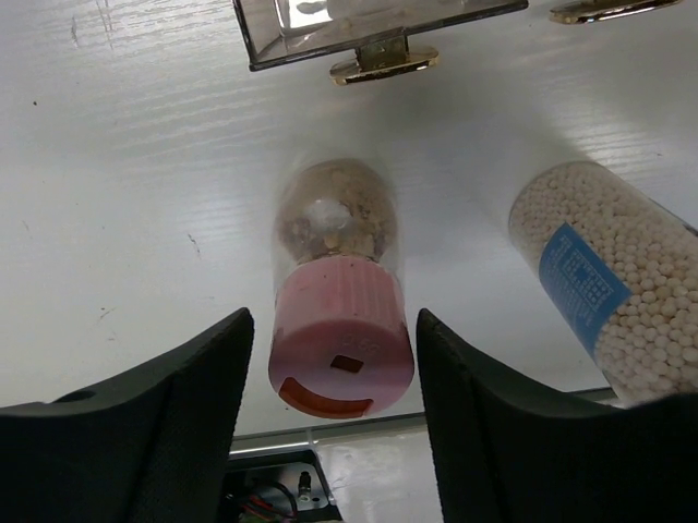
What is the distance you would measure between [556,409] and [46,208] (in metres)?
0.244

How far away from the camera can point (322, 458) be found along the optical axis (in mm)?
330

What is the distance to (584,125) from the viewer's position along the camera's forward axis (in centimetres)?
20.0

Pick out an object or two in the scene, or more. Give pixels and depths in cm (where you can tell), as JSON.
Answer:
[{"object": "pink-capped bottle", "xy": [340, 328], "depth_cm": 12.6}, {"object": "clear blue-labelled bottle", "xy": [600, 283]}]

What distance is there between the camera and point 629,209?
0.168m

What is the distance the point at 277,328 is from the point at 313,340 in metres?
0.014

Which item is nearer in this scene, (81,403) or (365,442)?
(81,403)

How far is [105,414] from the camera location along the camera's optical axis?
0.061 m

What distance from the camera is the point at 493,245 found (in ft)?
0.773

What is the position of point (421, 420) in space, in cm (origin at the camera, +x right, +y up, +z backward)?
(5.4, -11.4, -31.6)

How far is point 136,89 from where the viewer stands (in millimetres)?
186

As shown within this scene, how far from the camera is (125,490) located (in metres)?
0.068

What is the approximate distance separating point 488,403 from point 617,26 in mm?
185

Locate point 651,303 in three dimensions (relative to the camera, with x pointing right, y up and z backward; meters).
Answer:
(0.097, -0.012, -0.136)

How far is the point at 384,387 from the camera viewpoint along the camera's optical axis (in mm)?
138

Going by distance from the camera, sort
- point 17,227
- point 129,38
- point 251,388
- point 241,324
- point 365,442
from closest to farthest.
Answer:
1. point 241,324
2. point 129,38
3. point 17,227
4. point 251,388
5. point 365,442

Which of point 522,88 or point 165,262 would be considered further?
point 165,262

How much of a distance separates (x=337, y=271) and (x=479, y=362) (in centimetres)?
5.9
